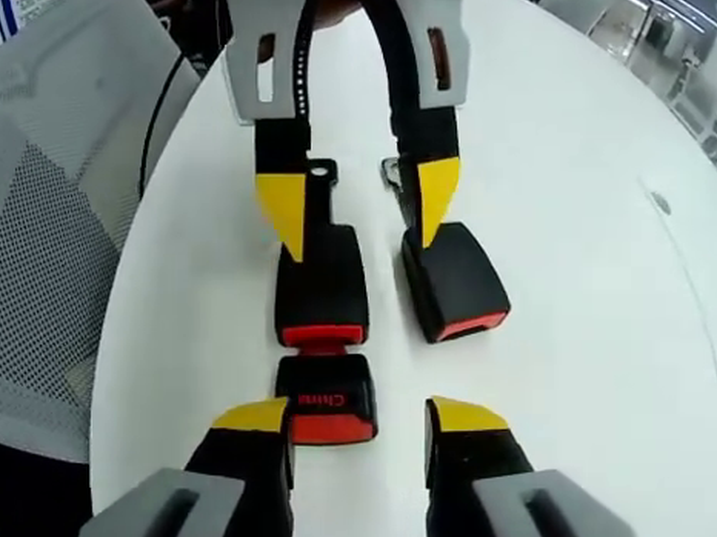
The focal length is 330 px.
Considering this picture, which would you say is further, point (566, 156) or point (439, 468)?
point (566, 156)

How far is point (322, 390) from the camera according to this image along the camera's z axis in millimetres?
148

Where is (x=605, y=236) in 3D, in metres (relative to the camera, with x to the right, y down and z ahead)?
(0.253, -0.032, 0.262)

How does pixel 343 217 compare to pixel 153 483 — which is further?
pixel 343 217

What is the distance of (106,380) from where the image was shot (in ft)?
0.514

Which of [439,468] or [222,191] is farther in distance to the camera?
[222,191]

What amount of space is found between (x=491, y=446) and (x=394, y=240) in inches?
6.74

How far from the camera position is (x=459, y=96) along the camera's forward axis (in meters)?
0.123

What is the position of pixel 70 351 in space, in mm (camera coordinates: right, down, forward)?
(-197, 58, 153)

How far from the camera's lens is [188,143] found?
269 millimetres

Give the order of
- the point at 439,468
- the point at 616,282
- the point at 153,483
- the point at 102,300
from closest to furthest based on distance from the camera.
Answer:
1. the point at 153,483
2. the point at 439,468
3. the point at 102,300
4. the point at 616,282

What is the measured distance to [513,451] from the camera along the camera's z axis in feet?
0.236

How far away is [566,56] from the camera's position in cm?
53.5

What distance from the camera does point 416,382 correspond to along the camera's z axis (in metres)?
0.182

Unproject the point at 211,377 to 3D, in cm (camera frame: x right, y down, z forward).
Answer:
(-8.6, 6.5, 17.1)

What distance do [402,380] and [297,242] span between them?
10.1cm

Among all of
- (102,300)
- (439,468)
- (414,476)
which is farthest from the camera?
(102,300)

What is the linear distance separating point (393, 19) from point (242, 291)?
177mm

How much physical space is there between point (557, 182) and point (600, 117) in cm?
28.0

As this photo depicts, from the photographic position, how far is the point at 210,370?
173 mm

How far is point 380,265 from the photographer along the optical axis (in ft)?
0.726

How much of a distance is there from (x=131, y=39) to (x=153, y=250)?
0.245 meters

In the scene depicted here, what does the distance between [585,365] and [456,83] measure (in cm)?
21.2
